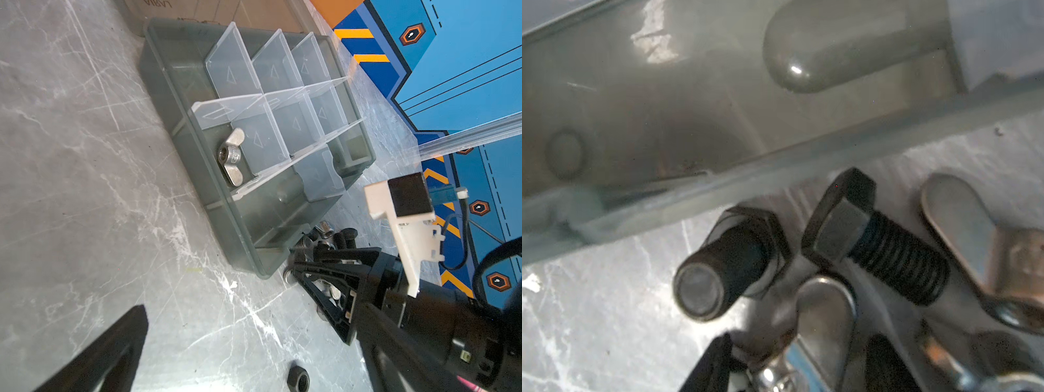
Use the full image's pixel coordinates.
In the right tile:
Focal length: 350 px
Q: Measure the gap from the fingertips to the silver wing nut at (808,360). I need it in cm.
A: The fingertips are 0.9 centimetres from the silver wing nut at (808,360).
